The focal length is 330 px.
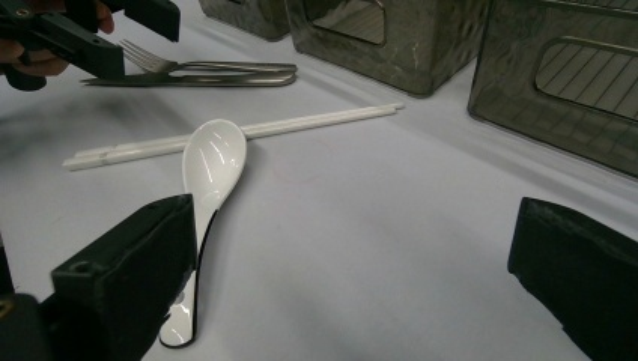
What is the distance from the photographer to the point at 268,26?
1.066 feet

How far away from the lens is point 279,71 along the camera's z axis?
0.284 meters

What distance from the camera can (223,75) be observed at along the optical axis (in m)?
0.294

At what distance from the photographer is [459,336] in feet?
0.428

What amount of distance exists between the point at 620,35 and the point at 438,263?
12.3 centimetres

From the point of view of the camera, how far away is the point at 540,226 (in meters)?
0.076

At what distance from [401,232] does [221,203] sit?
0.330 feet

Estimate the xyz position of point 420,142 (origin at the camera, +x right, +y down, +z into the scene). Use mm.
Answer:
(64, -24, 206)

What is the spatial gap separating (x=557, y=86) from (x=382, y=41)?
0.396 ft

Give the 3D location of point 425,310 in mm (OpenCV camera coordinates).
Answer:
(45, 56, 139)

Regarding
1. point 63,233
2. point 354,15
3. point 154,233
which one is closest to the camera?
point 154,233

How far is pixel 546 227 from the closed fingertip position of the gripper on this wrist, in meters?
0.058

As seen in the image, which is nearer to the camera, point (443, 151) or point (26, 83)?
point (443, 151)

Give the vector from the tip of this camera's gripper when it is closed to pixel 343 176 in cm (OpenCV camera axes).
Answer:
(0.6, -0.9, 8.5)

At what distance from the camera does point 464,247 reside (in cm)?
15.5

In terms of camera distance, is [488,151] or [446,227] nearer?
[446,227]

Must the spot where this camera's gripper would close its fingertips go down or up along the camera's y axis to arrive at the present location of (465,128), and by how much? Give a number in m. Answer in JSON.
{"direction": "up", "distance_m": 0.040}

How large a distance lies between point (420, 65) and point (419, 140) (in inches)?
2.10

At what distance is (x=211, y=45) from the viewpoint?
354 mm

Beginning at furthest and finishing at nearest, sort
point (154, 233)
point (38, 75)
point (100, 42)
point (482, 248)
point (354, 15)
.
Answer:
point (354, 15)
point (38, 75)
point (100, 42)
point (482, 248)
point (154, 233)

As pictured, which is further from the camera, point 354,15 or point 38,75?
point 354,15

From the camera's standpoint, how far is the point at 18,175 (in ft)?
0.829

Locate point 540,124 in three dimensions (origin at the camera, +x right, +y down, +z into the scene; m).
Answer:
(0.125, -0.032, 0.183)

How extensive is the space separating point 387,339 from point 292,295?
0.152ft

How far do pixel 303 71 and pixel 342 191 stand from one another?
14.3 cm

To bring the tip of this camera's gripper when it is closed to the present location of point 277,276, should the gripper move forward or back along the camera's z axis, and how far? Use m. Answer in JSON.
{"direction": "forward", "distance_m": 0.049}

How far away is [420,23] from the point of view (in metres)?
0.199
